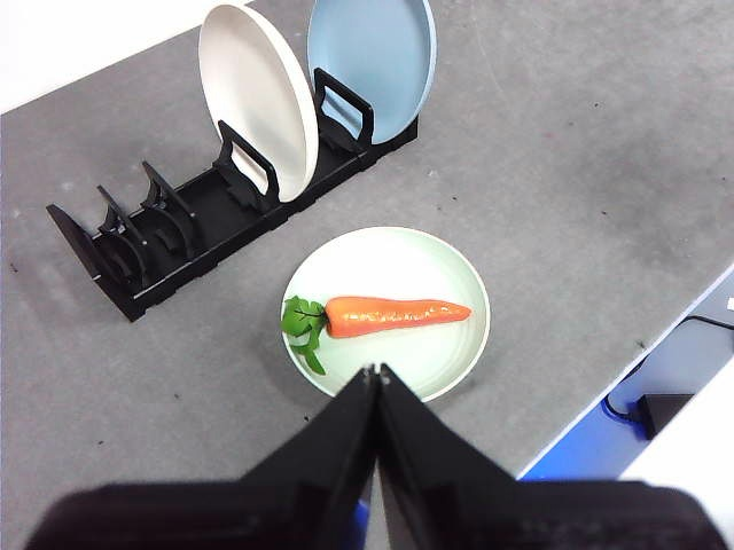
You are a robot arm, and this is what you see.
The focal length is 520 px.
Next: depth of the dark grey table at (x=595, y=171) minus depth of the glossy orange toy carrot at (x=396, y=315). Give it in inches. 4.8 inches
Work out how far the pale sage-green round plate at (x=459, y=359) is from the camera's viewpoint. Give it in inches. 19.1 inches
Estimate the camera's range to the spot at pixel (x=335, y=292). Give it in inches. 21.1 inches
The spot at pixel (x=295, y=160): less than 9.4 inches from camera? no
